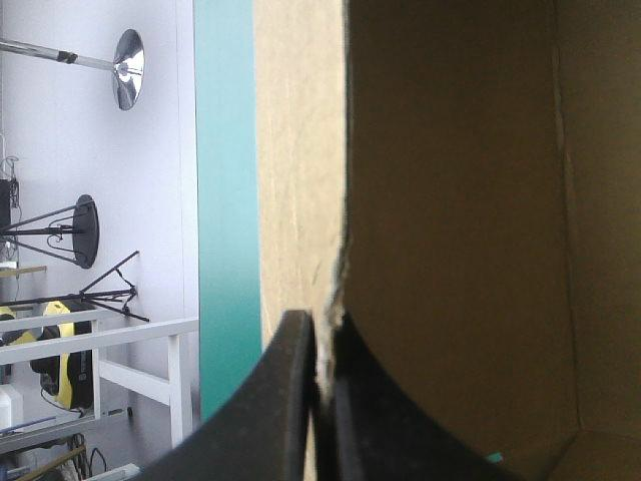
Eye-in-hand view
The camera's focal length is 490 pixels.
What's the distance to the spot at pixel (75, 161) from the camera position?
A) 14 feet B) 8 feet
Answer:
A
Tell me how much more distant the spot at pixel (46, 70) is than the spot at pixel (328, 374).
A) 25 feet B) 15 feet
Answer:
B
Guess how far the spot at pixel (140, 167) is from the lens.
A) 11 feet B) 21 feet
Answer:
A
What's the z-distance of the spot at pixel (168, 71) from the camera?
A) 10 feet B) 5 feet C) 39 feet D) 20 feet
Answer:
A
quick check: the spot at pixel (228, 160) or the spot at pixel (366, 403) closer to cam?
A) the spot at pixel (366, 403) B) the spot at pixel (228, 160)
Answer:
A
